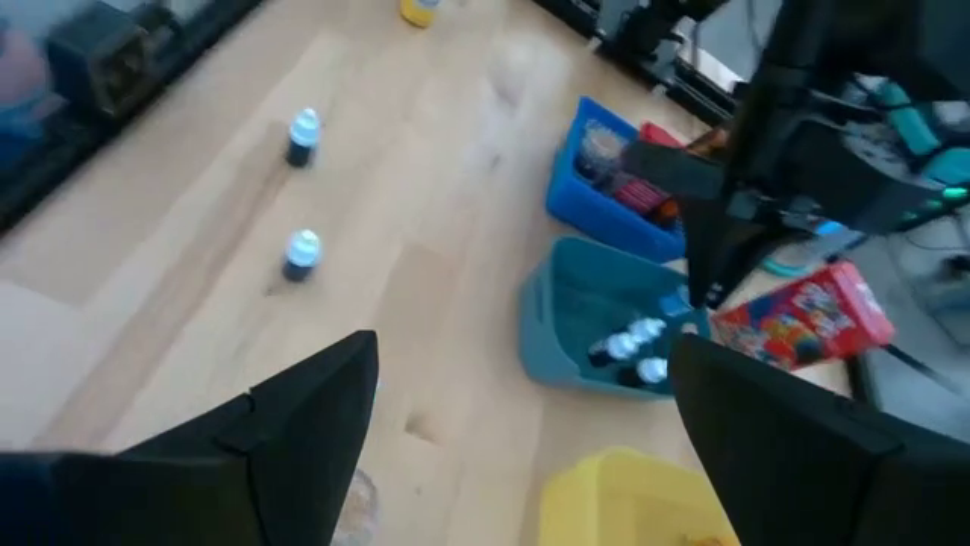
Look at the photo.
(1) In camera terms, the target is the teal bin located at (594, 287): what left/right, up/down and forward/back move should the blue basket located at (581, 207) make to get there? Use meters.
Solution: Right 0.007 m, then down 0.069 m, then back 0.019 m.
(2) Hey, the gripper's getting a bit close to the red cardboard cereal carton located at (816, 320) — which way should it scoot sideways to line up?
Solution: Right.
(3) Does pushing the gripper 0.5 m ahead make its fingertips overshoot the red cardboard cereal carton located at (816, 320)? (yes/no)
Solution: Yes.
